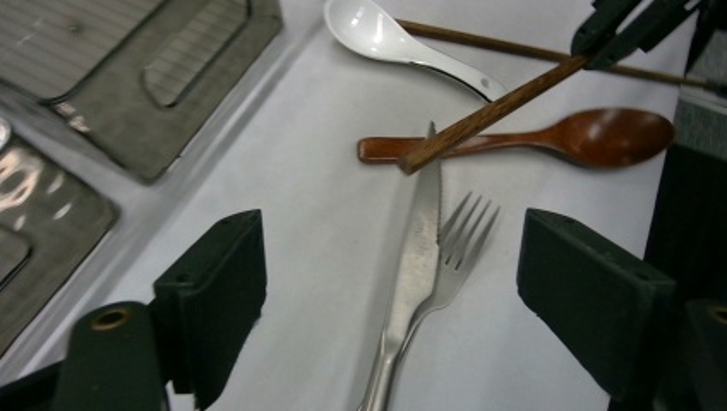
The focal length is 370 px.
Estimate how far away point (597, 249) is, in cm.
7.6
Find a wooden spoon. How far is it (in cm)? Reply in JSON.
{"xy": [607, 137], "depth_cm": 21.5}
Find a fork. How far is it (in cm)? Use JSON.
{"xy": [460, 249], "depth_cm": 20.3}
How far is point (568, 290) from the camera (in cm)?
8.1
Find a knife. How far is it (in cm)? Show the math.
Pixel: (420, 256)
Edge pixels: (394, 284), (429, 293)
Size in the image = √((429 - 394)² + (293 - 284)²) = 36 px
Actual size ≈ 1.8 cm
Depth = focal length · actual size / size in the image = 370 · 1.8 / 36 = 18.5 cm
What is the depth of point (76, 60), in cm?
24.8
